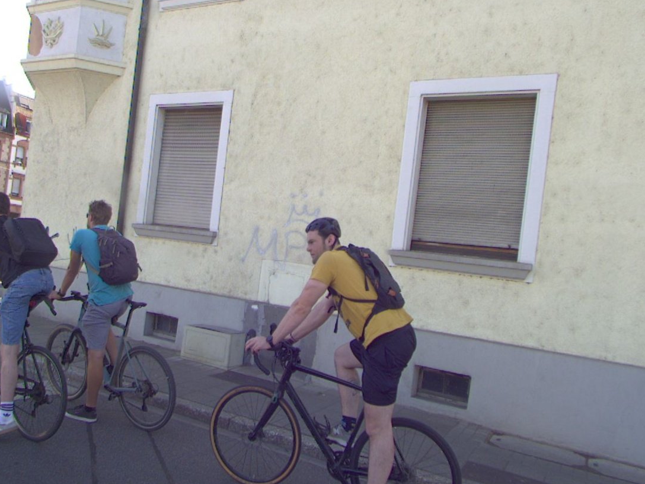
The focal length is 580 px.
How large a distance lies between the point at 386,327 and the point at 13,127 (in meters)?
70.2

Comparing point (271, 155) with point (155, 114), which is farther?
point (155, 114)

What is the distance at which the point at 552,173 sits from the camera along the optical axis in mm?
6378

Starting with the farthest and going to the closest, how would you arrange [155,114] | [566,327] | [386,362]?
[155,114], [566,327], [386,362]

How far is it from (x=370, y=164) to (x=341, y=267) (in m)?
3.64

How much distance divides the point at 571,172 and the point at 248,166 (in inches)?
152

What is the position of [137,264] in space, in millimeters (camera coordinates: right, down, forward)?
(-1595, 190, 4897)

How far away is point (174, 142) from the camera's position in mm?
8678

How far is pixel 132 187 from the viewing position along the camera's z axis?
877cm

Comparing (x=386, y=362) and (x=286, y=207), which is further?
(x=286, y=207)

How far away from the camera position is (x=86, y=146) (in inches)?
363

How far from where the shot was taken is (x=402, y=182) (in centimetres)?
700

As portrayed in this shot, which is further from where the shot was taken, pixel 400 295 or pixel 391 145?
pixel 391 145

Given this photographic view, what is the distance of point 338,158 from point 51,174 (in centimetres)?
528

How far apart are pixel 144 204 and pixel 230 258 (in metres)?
1.77

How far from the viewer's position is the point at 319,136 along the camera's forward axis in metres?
7.48

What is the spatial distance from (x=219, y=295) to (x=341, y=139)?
8.52ft

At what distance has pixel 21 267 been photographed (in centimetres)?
414

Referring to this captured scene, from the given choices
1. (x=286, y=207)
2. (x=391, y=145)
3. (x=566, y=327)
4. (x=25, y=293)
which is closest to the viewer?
(x=25, y=293)

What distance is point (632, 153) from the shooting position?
6132 millimetres

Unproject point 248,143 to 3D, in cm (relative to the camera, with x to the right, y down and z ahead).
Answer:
(-102, -128, 793)

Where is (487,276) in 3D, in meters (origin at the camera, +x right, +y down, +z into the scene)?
(1.72, 0.35, 6.48)

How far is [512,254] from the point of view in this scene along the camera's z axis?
21.9ft
